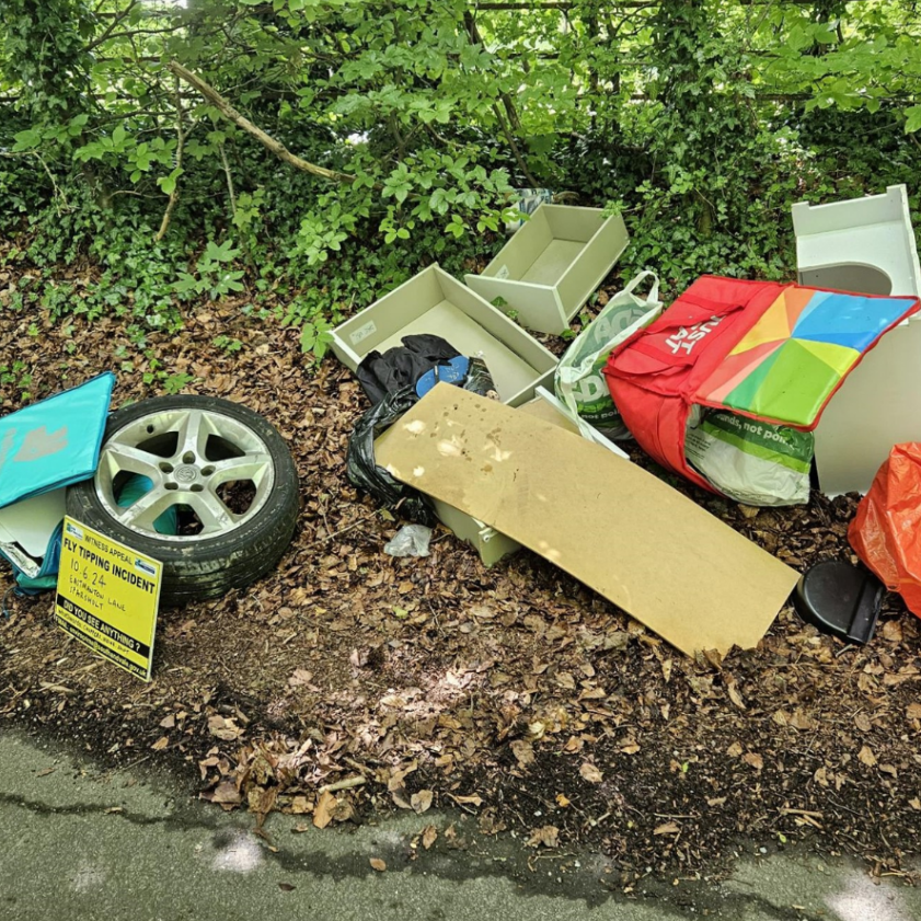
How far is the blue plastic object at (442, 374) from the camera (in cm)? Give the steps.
Edges: (416, 383), (469, 368)
True span ≈ 29.6 cm
Span in pixels = √((469 − 416)² + (383 − 368)²) = 55 px
Focal length ≈ 710 px
Depth = focal length × true span / span in pixels = 710 × 29.6 / 55 = 382.1 cm
